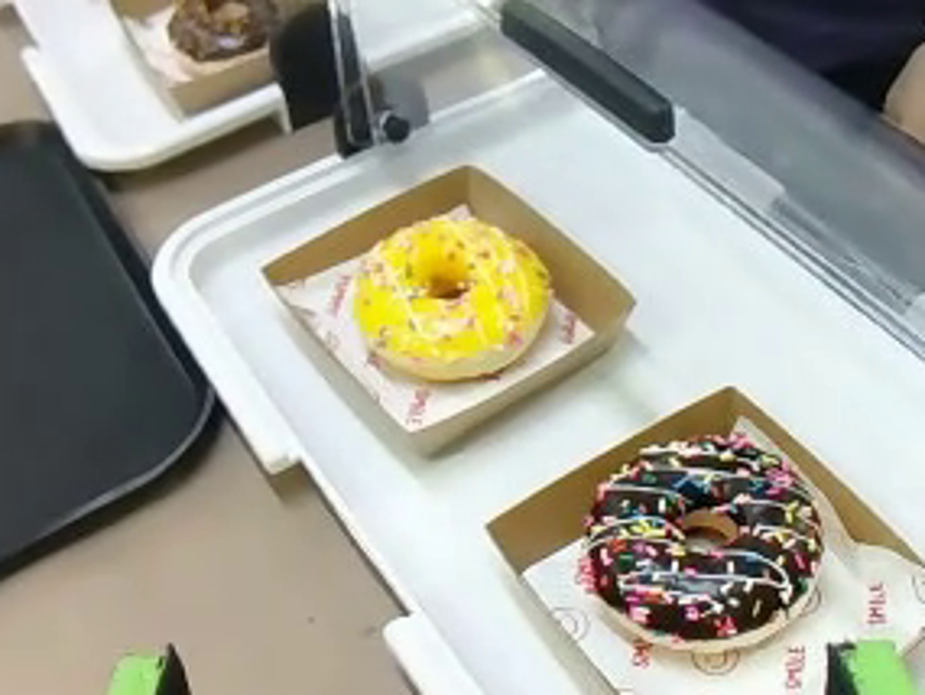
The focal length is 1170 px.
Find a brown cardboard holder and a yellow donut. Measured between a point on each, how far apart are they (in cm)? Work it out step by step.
Brown cardboard holder: pixel (585, 280), depth ≈ 56.7 cm
Yellow donut: pixel (456, 297), depth ≈ 57.5 cm
Offset in the image plane ≈ 6.4 cm
Depth offset = 57.5 - 56.7 = 0.8 cm
Straight-line distance = √(offset in the image plane² + depth offset²) = √(6.4² + 0.8²) = 6.4 cm
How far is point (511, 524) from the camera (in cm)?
46.5
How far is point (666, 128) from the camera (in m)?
0.374
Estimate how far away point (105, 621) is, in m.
0.467
